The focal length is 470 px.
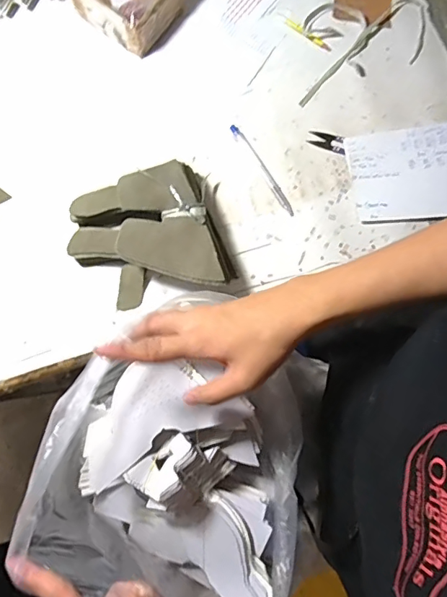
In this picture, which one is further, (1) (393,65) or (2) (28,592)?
(1) (393,65)

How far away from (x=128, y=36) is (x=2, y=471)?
4.146 ft

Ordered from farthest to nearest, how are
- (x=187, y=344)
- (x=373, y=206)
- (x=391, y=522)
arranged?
(x=373, y=206) > (x=187, y=344) > (x=391, y=522)

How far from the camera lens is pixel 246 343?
0.392 meters

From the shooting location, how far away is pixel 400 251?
0.376m

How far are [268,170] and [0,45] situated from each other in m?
0.432

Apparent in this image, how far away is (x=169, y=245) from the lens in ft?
1.742

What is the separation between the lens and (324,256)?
0.586m

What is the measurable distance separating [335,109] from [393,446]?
1.466 feet

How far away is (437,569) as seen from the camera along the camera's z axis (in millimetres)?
297

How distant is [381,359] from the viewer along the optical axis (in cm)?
49.5

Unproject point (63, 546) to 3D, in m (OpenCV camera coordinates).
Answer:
(-0.140, 0.215, 0.424)

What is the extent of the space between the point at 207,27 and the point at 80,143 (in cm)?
25.1

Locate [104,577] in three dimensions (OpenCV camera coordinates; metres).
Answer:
(-0.097, 0.226, 0.399)

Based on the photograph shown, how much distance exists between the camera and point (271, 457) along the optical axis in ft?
1.701

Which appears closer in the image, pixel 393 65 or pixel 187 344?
pixel 187 344

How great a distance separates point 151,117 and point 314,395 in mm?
433

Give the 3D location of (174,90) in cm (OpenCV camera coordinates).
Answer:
(-6.9, -29.0, 62.6)

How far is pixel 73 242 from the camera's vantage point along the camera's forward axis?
55.9 centimetres

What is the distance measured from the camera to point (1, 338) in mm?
565

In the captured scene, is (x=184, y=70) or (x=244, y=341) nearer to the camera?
(x=244, y=341)

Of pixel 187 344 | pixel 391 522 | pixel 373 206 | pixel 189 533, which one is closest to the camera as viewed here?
pixel 391 522

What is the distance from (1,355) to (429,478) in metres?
0.472
